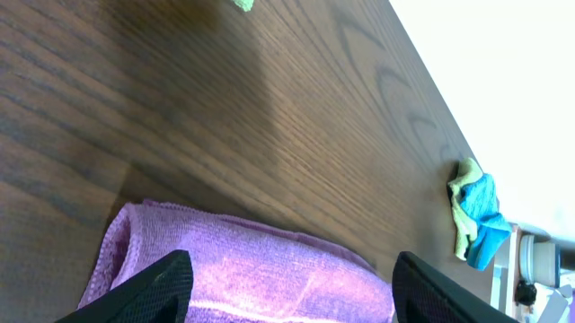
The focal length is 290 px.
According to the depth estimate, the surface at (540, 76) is 453 mm from the camera.
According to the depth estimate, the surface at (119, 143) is 156 mm from the camera.
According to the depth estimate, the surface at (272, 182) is 233 mm from the camera.
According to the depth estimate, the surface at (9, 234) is 126 mm from the camera.
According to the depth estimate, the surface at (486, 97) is 523 mm from the camera.
